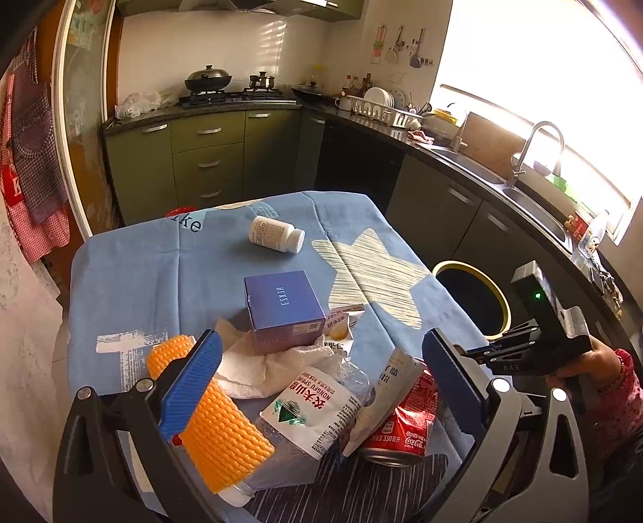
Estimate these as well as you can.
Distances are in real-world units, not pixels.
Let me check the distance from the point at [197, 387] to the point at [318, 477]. 191 millimeters
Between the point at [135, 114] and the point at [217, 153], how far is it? 626 millimeters
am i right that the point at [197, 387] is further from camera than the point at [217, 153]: no
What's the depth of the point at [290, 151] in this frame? 1597 millimeters
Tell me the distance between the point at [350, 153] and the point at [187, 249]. 1096 millimeters
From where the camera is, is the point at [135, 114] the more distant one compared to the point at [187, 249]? yes
